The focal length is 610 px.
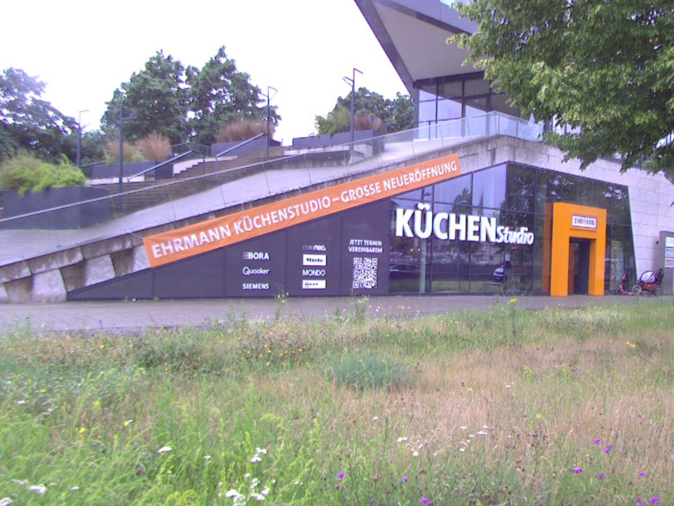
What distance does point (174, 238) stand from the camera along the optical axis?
1706cm

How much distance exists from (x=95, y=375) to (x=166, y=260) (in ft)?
40.7

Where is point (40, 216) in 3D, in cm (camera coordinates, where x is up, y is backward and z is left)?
(85, -1576, 731)

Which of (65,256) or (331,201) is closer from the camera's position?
(65,256)

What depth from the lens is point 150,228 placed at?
54.8 ft

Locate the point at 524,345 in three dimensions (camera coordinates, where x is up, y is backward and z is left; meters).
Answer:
(-1.31, -8.70, -2.77)

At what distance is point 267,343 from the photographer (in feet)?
26.0

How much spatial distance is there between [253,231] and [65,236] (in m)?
5.13

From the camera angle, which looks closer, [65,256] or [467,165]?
[65,256]

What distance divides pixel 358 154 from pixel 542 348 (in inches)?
605

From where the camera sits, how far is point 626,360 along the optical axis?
7698 millimetres

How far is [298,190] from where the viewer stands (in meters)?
19.1

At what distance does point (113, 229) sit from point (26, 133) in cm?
2973

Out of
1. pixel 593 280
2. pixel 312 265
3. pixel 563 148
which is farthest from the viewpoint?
pixel 593 280

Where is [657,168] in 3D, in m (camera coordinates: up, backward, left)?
(1.29, -9.28, -5.07)

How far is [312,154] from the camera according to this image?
23682mm

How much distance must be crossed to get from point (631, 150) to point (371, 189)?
11.5m

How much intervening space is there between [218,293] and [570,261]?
53.6ft

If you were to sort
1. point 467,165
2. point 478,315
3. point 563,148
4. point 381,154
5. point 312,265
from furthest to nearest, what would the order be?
point 467,165 > point 381,154 > point 312,265 > point 478,315 > point 563,148

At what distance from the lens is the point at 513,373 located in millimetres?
6669

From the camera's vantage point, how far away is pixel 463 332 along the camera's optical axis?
948 cm

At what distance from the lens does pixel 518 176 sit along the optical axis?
145 feet

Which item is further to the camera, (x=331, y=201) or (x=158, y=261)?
(x=331, y=201)
